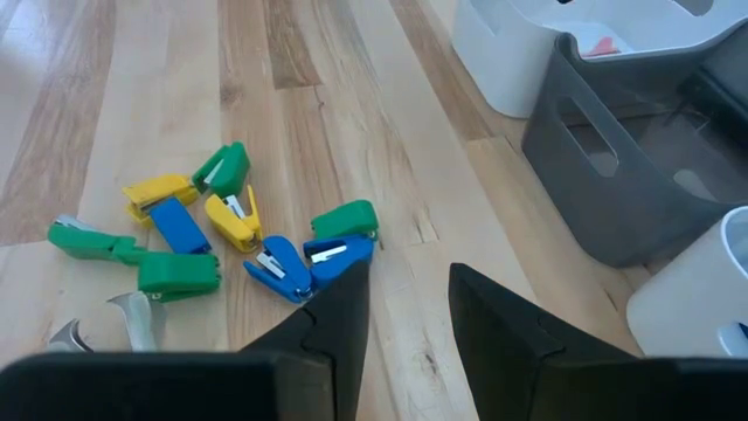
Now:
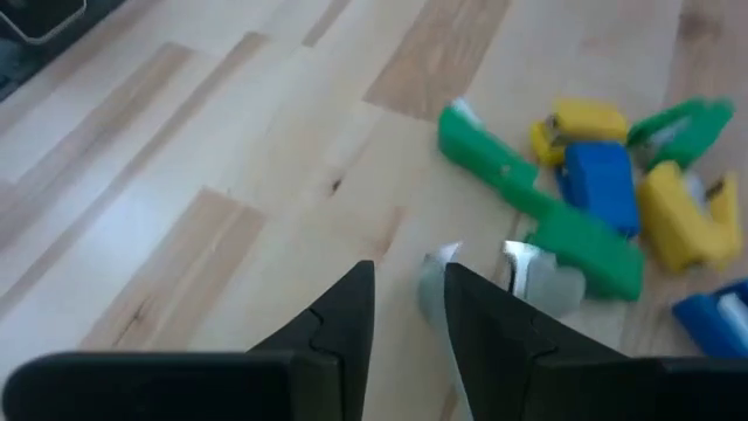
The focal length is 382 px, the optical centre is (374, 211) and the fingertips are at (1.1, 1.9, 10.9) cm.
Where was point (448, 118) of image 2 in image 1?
[55, 233]
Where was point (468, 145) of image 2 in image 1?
[78, 245]
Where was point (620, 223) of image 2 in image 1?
[193, 247]
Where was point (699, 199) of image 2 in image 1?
[237, 207]
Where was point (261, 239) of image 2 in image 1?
out of view
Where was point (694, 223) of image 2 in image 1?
[235, 224]
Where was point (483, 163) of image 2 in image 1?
[97, 250]
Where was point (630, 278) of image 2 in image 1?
[206, 276]
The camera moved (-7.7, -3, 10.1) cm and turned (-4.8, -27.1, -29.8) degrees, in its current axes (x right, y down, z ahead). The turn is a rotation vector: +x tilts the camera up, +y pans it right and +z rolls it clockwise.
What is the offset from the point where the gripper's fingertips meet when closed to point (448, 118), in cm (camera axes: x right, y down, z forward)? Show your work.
In image 1: (55, 233)
Lens distortion: small
With the camera's turn undone = (55, 233) rotated by (4.8, 27.1, 29.8) degrees = (310, 112)
Disparity in x = 310 − 448 = -138 px
Pixels from centre = 310 − 374 = -64 px
Depth = (focal length × move right − pixels from centre × move ahead) ÷ disparity = (382 × (-7.7) − (-64) × 10.1) ÷ (-138) = (-2941.4 − (-646.4)) ÷ (-138) = -2295 ÷ (-138) = 16.6 cm
Right of the camera = (x − centre x) × depth ÷ focal length = (448 − 374) × 16.6 ÷ 382 = 3.2 cm
Down from the camera = (y − centre y) × depth ÷ focal length = (118 − 211) × 16.6 ÷ 382 = -4.0 cm
Offset = (right, down, depth) − fingertips = (3.2, -4.0, 16.6) − (1.1, 1.9, 10.9) = (2.1, -5.9, 5.7) cm
Would closing now pinch that exact spot? no
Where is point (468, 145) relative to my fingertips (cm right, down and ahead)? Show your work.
In image 1: (78, 245)
Lens distortion: small
With the camera's turn undone = (78, 245) rotated by (4.8, 27.1, 29.8) degrees = (319, 128)
Disparity in x = 319 − 468 = -149 px
Pixels from centre = 319 − 374 = -55 px
Depth = (focal length × move right − pixels from centre × move ahead) ÷ disparity = (382 × (-7.7) − (-55) × 10.1) ÷ (-149) = (-2941.4 − (-555.5)) ÷ (-149) = -2385.9 ÷ (-149) = 16.0 cm
Right of the camera = (x − centre x) × depth ÷ focal length = (468 − 374) × 16.0 ÷ 382 = 3.9 cm
Down from the camera = (y − centre y) × depth ÷ focal length = (145 − 211) × 16.0 ÷ 382 = -2.8 cm
Offset = (right, down, depth) − fingertips = (3.9, -2.8, 16.0) − (1.1, 1.9, 10.9) = (2.8, -4.7, 5.1) cm
Would closing now pinch that exact spot? no
